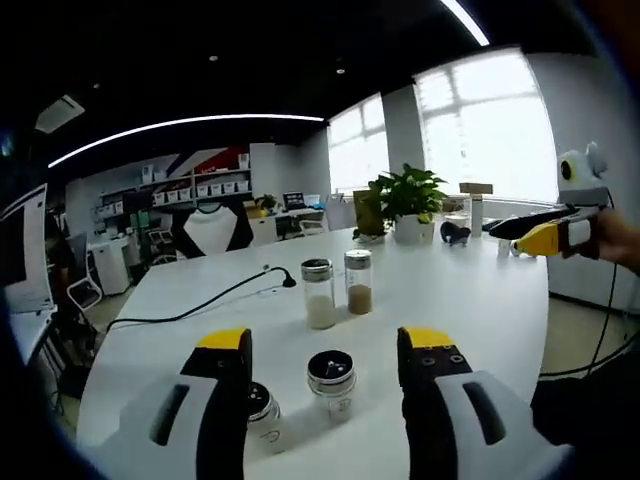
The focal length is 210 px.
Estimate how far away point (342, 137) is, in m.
3.84
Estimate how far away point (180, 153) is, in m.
3.97
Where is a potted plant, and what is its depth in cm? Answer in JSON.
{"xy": [410, 195], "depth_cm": 88.0}
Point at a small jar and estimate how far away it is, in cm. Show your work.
Pixel: (358, 275)
Opposite edges: (345, 282), (371, 281)
Apparent size = sqrt((371 - 345)^2 + (282 - 281)^2) = 26 px
Physical size: about 5.1 cm
Distance from the camera = focal length * physical size / apparent size = 210 * 5.1 / 26 = 41.2 cm
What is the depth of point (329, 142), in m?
4.22
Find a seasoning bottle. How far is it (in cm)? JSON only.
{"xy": [332, 379], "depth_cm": 15.1}
